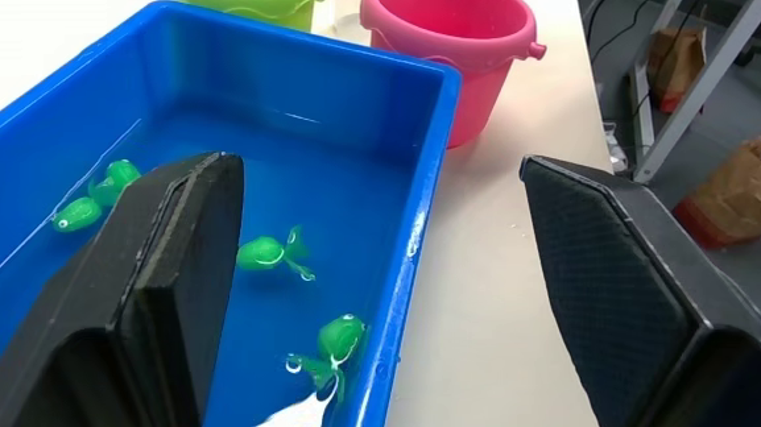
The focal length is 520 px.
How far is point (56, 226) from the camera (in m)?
0.239
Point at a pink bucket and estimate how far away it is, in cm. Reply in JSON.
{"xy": [451, 17], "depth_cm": 35.0}
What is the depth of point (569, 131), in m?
0.385
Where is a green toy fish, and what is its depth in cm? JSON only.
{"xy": [263, 253], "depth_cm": 22.8}
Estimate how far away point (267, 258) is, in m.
0.226
